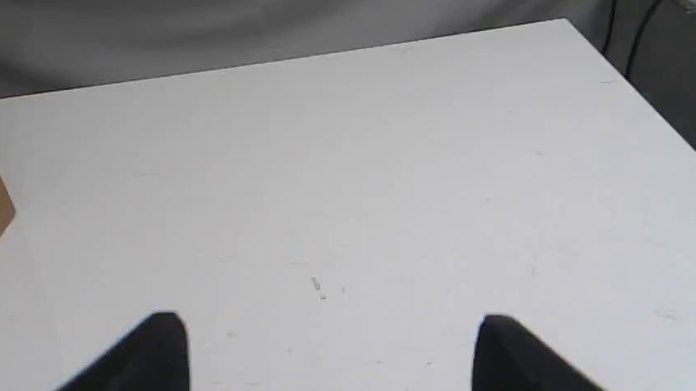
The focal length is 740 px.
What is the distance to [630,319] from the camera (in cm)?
37.2

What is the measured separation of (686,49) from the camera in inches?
40.17

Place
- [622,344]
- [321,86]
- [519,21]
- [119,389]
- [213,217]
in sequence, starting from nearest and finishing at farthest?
[119,389] < [622,344] < [213,217] < [321,86] < [519,21]

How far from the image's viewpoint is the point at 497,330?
110mm

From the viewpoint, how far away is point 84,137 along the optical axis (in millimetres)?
588

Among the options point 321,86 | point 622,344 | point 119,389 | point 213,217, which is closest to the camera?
point 119,389

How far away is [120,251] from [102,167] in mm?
113

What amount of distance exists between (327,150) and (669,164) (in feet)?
0.744

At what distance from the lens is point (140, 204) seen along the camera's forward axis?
0.499 metres

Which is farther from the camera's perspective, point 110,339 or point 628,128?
point 628,128

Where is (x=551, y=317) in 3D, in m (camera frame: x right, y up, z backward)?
(0.102, -0.061, -0.377)

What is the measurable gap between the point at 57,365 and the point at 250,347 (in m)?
0.098

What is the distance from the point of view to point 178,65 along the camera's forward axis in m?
1.005

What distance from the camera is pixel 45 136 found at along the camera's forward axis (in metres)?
0.597

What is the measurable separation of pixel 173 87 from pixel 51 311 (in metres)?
0.291

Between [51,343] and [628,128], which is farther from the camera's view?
[628,128]

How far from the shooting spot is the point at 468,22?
1114 millimetres

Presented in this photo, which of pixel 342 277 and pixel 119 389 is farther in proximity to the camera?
pixel 342 277

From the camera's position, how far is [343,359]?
0.364 meters

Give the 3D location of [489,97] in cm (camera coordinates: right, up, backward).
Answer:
(11.0, 7.6, -58.3)

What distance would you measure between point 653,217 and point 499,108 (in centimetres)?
16.4

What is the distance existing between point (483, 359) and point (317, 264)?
317 mm

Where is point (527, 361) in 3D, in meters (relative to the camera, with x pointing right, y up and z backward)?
(0.024, -0.022, -0.100)
